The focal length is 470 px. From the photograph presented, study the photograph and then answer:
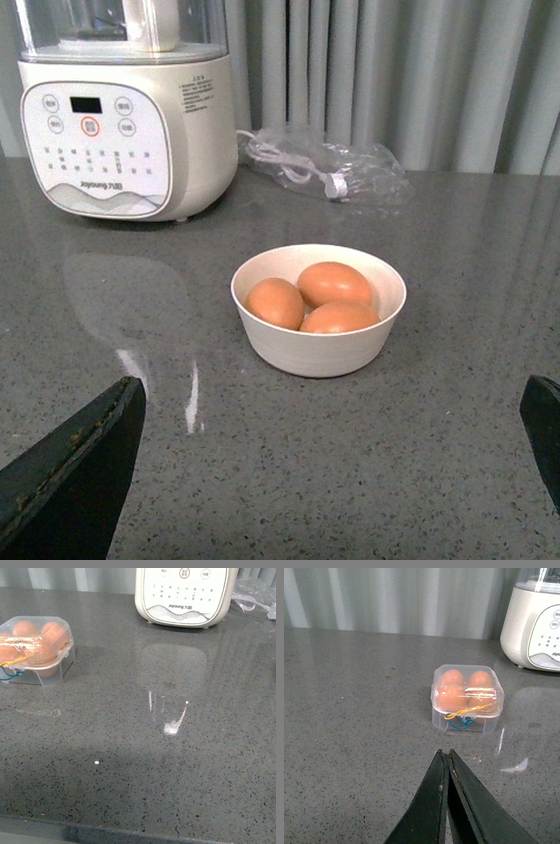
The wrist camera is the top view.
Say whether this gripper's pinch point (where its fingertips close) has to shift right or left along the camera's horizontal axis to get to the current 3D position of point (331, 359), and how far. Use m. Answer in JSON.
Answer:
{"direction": "right", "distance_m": 0.022}

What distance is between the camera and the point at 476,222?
1.777 feet

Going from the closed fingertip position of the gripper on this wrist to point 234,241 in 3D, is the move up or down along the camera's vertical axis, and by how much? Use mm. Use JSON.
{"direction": "up", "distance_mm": 65}

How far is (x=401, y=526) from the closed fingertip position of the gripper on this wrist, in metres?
0.158

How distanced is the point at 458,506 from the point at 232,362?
0.540 ft

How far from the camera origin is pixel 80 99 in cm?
43.1

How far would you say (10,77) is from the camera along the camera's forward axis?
70.4cm

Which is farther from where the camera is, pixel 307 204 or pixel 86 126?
pixel 307 204

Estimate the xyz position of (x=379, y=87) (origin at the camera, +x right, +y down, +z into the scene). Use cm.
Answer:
(14.4, -27.7, 66.8)

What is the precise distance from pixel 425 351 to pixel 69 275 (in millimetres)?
318

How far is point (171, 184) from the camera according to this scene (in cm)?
46.5

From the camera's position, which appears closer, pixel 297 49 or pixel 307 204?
pixel 307 204

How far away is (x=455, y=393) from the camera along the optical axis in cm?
29.5

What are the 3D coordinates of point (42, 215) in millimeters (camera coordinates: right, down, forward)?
(-282, -77, 553)

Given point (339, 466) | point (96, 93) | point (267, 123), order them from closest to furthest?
point (339, 466) < point (96, 93) < point (267, 123)

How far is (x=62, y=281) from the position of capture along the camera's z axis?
0.418 metres

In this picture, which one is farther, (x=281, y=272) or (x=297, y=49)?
(x=297, y=49)

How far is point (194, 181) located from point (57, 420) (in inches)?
11.21

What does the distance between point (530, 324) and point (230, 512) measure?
0.273 metres

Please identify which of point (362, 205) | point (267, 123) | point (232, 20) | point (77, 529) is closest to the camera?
point (77, 529)

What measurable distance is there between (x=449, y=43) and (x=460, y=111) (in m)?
0.101

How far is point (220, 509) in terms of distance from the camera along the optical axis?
0.226 meters

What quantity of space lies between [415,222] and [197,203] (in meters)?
0.250

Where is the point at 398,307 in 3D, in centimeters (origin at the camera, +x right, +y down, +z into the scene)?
(7.6, 1.8, 29.8)

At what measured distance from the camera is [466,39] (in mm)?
640

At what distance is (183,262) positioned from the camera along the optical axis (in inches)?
17.65

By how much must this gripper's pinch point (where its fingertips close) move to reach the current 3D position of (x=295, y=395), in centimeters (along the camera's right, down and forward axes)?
(0.1, 5.0, 19.4)
